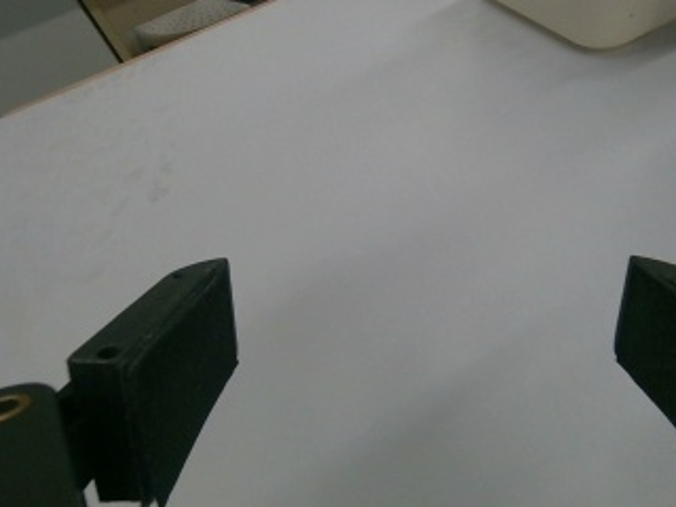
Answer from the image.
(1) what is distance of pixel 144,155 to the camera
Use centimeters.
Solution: 29.3cm
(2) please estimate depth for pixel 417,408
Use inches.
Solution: 6.0in
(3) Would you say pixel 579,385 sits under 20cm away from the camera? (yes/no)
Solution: Yes
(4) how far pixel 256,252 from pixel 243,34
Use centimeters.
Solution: 22.9cm
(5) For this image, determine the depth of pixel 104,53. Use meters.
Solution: 1.239m
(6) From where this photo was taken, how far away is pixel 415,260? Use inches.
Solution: 7.5in
